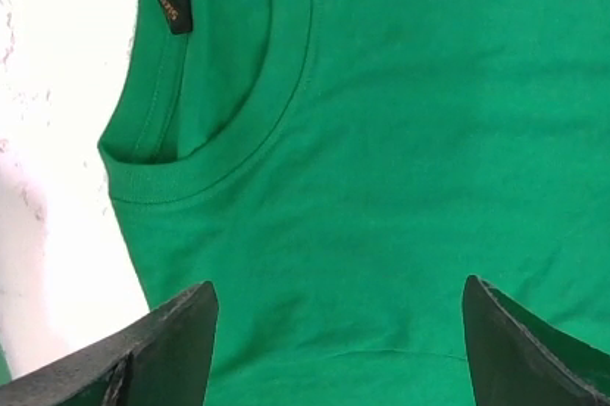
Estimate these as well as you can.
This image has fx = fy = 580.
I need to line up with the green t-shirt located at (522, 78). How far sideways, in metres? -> From here, 0.093 metres to the right.
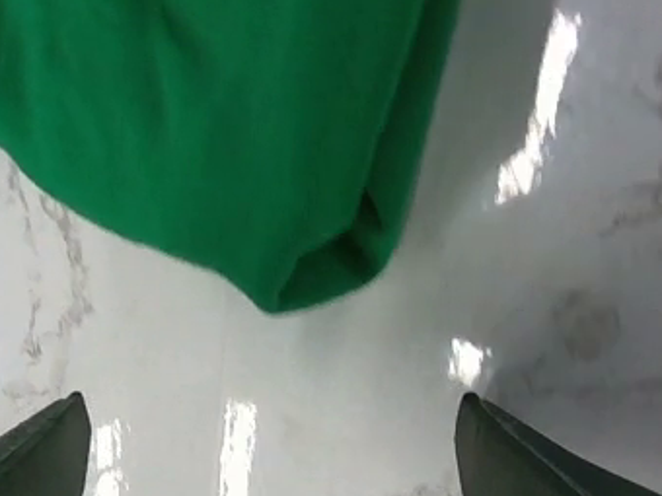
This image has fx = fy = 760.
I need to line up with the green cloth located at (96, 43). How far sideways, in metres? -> From here, 0.036 metres to the left.
